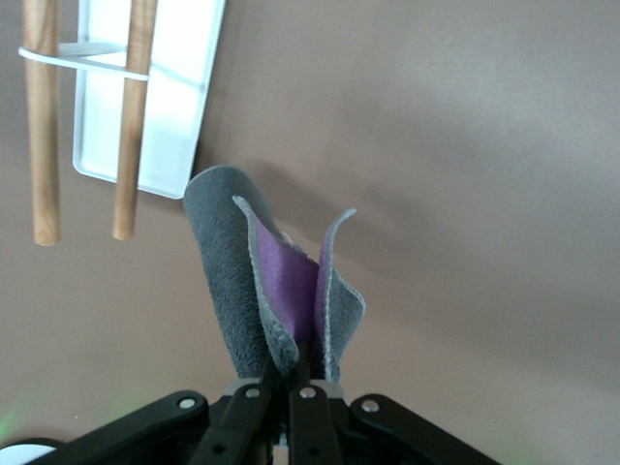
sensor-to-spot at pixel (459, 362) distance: 50 centimetres.
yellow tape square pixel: Yellow tape square not found.
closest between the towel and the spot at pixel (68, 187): The towel.
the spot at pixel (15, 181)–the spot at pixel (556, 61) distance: 52 centimetres.
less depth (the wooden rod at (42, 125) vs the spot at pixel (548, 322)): The wooden rod at (42, 125).
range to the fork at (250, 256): Not in view.
